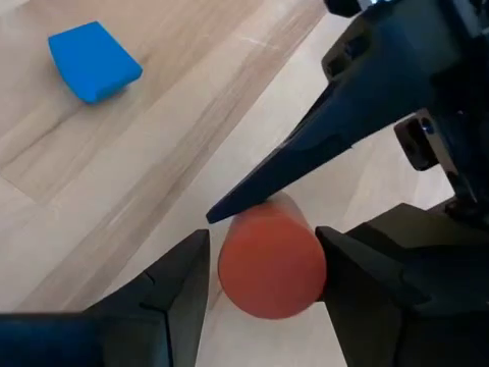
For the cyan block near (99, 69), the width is 0.034 meters.
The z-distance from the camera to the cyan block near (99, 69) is 0.168 meters.
